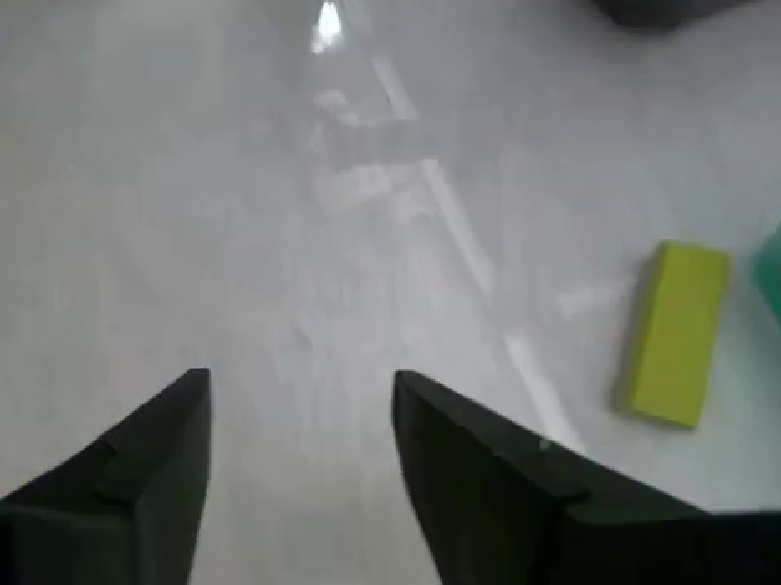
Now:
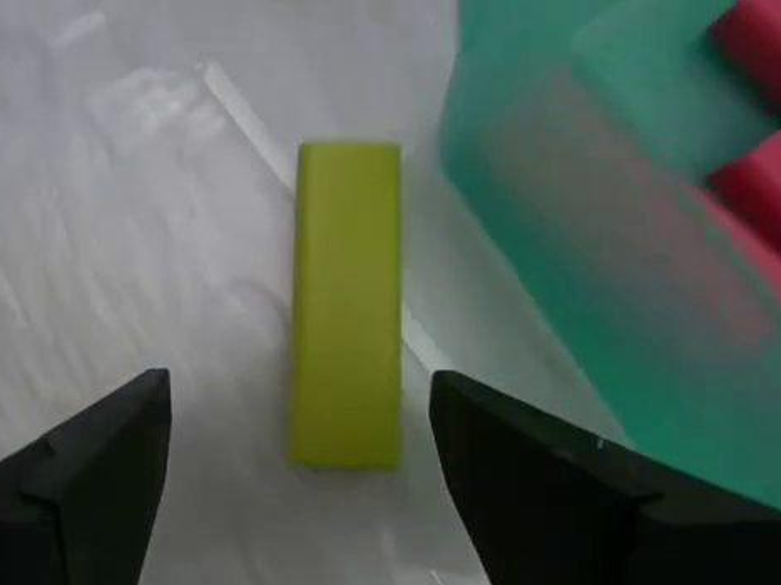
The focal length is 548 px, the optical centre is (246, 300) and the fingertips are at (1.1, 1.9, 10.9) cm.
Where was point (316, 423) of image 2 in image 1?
[650, 397]
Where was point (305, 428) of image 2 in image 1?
[641, 398]
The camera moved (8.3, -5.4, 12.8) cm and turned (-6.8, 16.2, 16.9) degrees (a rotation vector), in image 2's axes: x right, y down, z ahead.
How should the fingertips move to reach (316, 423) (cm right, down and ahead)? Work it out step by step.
Match in image 1: (650, 397)
Lens distortion: small
With the camera's turn undone = (650, 397) rotated by (6.8, -16.2, -16.9) degrees = (449, 240)
Parallax in y = 240 - 423 = -183 px
Pixels from centre = 240 - 300 = -60 px
Depth = (focal length * move down - pixels from centre * move ahead) / parallax = (548 * (-5.4) - (-60) * 12.8) / (-183) = (-2959.2 - (-768)) / (-183) = -2191.2 / (-183) = 12.0 cm
Right of the camera = (x - centre x) * depth / focal length = (316 - 246) * 12.0 / 548 = 1.5 cm
Down from the camera = (y - centre y) * depth / focal length = (423 - 300) * 12.0 / 548 = 2.7 cm
Offset = (right, down, depth) - fingertips = (1.5, 2.7, 12.0) - (1.1, 1.9, 10.9) = (0.4, 0.8, 1.1) cm
Between the fingers? maybe
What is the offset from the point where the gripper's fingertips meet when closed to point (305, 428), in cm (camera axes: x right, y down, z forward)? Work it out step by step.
Match in image 1: (641, 398)
Lens distortion: small
With the camera's turn undone = (641, 398) rotated by (6.8, -16.2, -16.9) degrees = (442, 243)
Parallax in y = 243 - 428 = -185 px
Pixels from centre = 243 - 300 = -57 px
Depth = (focal length * move down - pixels from centre * move ahead) / parallax = (548 * (-5.4) - (-57) * 12.8) / (-185) = (-2959.2 - (-729.6)) / (-185) = -2229.6 / (-185) = 12.1 cm
Right of the camera = (x - centre x) * depth / focal length = (305 - 246) * 12.1 / 548 = 1.3 cm
Down from the camera = (y - centre y) * depth / focal length = (428 - 300) * 12.1 / 548 = 2.8 cm
Offset = (right, down, depth) - fingertips = (1.3, 2.8, 12.1) - (1.1, 1.9, 10.9) = (0.2, 0.9, 1.2) cm
Between the fingers? maybe
